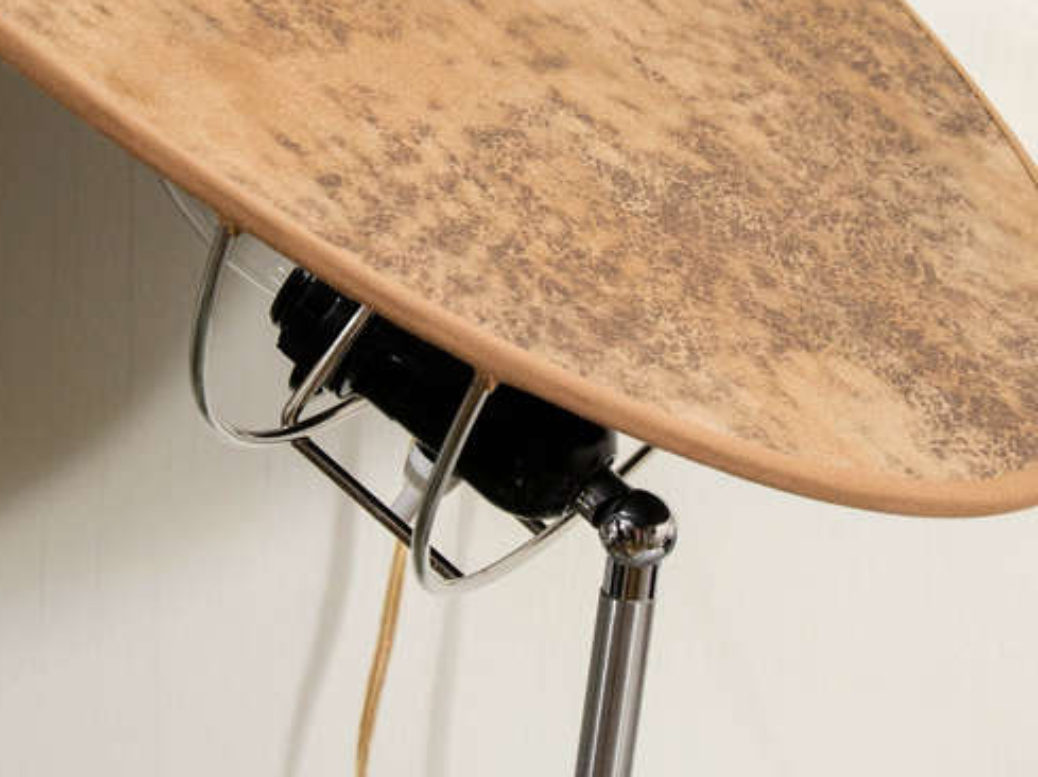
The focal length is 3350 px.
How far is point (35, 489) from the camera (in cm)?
94.4
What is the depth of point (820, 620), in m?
0.931
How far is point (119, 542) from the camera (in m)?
0.944
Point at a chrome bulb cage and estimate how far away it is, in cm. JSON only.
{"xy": [340, 476], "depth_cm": 74.0}
